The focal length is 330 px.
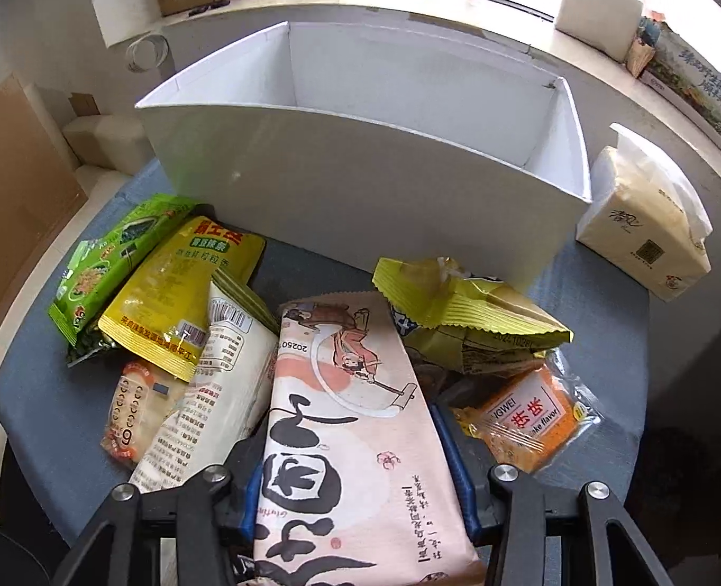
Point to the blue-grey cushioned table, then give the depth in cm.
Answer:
[601, 331], 21.2 cm

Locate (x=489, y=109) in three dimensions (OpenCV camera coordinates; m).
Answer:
(0.125, -0.183, 0.266)

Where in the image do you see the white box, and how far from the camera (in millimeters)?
(379, 194), 164 millimeters

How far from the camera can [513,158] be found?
0.970 feet

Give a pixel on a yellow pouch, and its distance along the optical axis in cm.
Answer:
(178, 300), 19.2 cm

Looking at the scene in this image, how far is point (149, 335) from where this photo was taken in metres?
0.178

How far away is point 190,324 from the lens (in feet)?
0.610

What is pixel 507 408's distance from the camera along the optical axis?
0.553 feet

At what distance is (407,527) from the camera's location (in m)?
0.060

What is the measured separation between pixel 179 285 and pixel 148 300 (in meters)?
0.025

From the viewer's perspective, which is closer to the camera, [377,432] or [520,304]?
[377,432]

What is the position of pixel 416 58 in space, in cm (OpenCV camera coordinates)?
(5.4, -23.1, 25.4)

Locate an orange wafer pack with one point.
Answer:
[528, 415]

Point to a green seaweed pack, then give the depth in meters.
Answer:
(109, 263), 0.187 meters

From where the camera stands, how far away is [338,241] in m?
0.215

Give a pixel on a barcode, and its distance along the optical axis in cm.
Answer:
(191, 333), 18.4 cm

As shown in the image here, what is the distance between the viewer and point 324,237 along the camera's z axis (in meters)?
0.216

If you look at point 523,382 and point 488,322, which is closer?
point 488,322

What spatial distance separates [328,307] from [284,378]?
0.060 m

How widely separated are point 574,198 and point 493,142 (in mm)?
219

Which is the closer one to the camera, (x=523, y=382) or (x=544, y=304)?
(x=523, y=382)

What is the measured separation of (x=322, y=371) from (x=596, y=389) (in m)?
0.207

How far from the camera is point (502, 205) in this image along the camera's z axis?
0.136m
